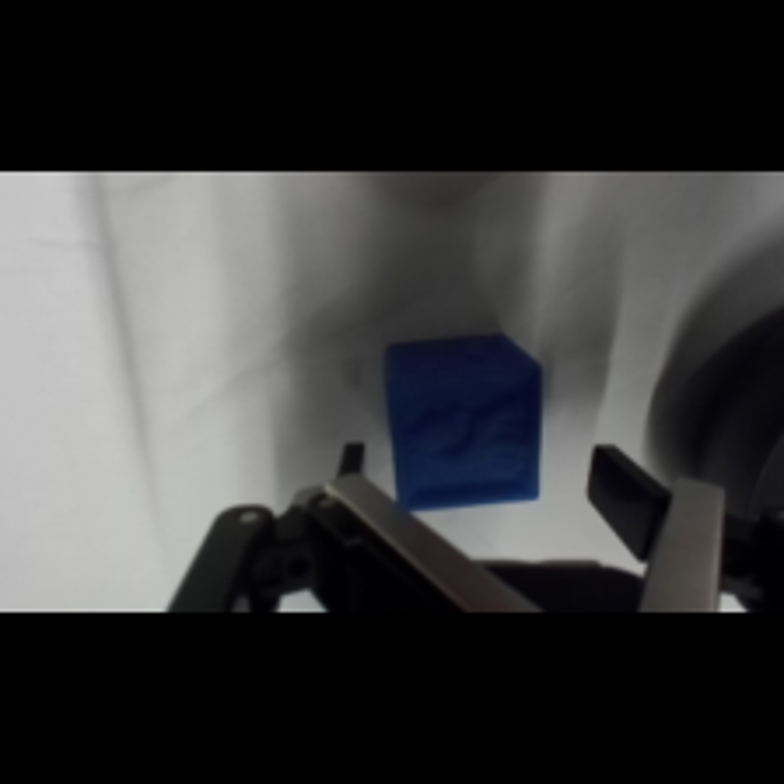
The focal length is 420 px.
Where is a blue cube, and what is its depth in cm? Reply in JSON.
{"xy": [463, 414], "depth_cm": 15.7}
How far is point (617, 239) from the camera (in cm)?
18.1
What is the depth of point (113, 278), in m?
0.182
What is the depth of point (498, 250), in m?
0.182
